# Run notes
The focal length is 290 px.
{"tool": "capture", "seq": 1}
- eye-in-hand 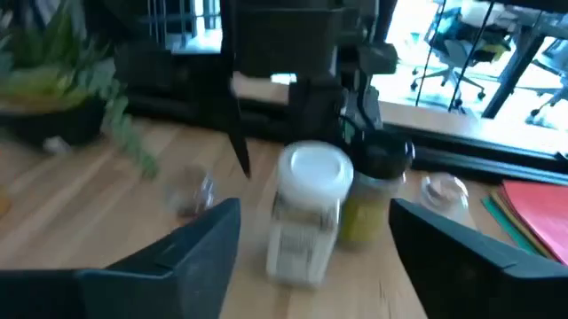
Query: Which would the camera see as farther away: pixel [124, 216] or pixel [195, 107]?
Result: pixel [195, 107]
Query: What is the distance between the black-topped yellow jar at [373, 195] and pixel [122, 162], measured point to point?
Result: 263 millimetres
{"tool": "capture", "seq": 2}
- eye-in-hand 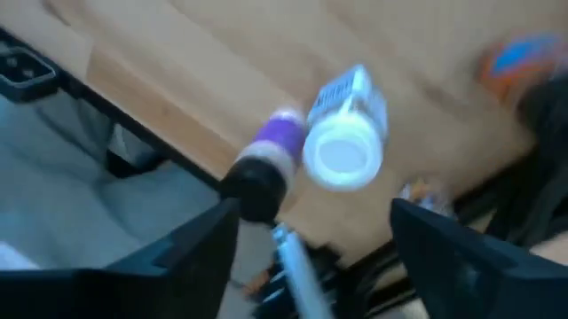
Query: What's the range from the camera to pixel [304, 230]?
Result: 354 millimetres
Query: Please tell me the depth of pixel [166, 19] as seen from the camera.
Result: 256 millimetres
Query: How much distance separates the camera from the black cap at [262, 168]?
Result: 191 millimetres
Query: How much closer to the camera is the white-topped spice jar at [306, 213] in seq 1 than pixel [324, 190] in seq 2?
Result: 141 millimetres
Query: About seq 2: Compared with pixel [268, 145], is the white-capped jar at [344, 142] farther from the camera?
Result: no
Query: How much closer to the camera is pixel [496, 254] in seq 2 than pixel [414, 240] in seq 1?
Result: 24 millimetres
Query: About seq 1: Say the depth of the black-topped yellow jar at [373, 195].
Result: 209 millimetres
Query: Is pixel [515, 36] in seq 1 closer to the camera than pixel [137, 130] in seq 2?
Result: no
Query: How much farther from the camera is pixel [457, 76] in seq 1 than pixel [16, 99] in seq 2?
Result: 2246 millimetres
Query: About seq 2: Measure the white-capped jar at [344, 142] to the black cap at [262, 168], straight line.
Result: 60 millimetres
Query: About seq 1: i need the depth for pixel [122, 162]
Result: 309 millimetres
